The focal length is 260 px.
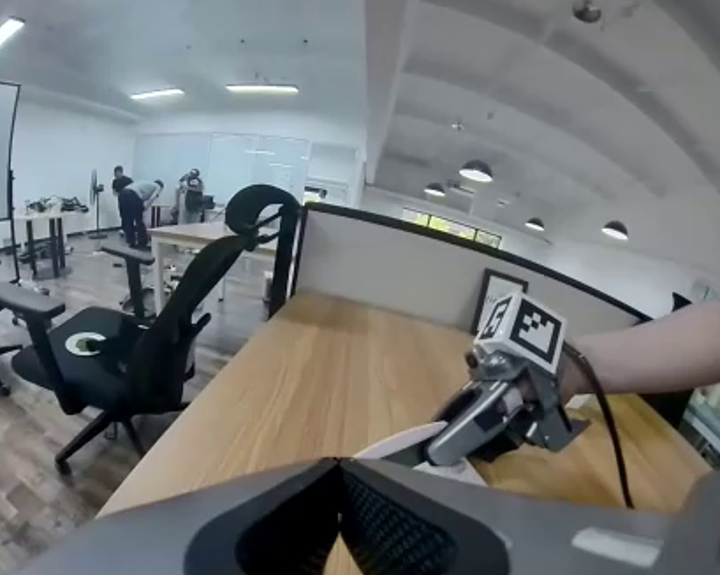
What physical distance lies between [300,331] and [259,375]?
172 mm

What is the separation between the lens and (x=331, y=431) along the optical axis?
27.8 cm

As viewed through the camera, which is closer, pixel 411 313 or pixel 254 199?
pixel 254 199

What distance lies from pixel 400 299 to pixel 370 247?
0.606ft

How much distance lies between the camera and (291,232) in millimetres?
826

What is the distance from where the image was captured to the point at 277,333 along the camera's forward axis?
48.1 cm

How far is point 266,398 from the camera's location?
0.30 meters

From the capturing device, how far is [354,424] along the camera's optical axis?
0.30 meters

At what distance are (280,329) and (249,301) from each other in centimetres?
249.0

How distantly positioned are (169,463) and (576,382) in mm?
440

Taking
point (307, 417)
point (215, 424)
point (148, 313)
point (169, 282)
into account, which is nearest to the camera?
point (215, 424)

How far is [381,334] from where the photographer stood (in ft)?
1.97

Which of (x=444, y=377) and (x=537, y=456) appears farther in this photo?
(x=444, y=377)

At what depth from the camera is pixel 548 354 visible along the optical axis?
0.22 metres

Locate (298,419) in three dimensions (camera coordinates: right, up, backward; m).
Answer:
(-0.073, -0.156, -0.282)

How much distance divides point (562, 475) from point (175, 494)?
0.50 meters

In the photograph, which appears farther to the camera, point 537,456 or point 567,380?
point 537,456

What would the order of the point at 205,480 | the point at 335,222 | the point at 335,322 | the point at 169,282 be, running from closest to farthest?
the point at 205,480, the point at 335,322, the point at 335,222, the point at 169,282

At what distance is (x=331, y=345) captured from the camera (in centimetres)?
49.0

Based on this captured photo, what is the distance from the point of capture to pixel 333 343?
0.50 m

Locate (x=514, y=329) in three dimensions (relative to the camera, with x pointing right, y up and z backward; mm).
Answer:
(149, -36, -233)

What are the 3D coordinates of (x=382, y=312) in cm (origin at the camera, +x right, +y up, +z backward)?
(6.8, -7.2, -78.1)

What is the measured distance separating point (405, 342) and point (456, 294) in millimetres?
304
